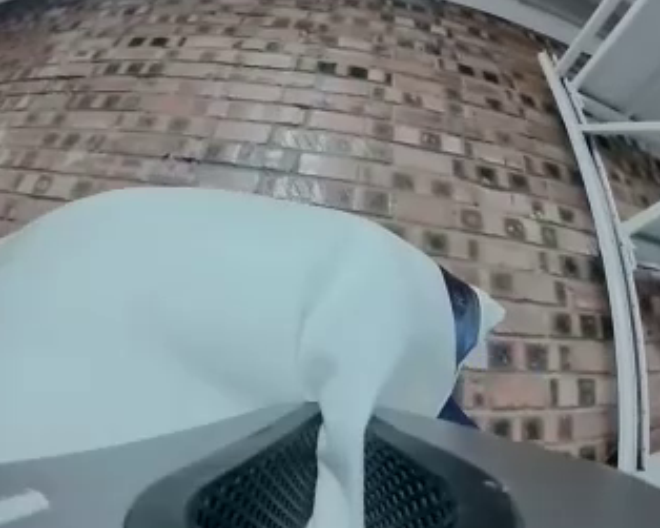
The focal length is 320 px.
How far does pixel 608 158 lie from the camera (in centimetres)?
68.5

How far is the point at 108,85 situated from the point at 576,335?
3.806ft

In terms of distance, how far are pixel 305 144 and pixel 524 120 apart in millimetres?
565

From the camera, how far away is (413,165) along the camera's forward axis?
595 millimetres

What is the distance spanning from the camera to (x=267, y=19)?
0.738 m

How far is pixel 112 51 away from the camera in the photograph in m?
0.661

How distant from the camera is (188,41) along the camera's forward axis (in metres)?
0.686

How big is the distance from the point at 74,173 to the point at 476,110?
90.4 centimetres

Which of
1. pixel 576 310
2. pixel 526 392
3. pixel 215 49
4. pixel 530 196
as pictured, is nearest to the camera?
pixel 526 392

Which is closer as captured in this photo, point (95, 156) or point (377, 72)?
point (95, 156)

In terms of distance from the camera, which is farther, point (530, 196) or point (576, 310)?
point (530, 196)

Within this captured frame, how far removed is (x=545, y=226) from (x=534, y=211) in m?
0.037

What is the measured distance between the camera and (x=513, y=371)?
470 millimetres

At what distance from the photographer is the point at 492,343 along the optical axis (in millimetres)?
483

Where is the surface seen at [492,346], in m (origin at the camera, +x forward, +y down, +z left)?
(0.482, 0.137, -0.267)

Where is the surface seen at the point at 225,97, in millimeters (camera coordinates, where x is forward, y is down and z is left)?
(620, -360, 227)

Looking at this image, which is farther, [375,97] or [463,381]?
[375,97]

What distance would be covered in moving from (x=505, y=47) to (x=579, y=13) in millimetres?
959

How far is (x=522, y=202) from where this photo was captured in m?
0.590

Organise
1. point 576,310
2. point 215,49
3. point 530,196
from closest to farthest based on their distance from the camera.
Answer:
point 576,310
point 530,196
point 215,49

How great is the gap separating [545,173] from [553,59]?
37.6 centimetres

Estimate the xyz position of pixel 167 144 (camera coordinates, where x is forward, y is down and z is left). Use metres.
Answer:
(0.565, -0.236, 0.325)

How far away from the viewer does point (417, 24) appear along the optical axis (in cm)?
79.6
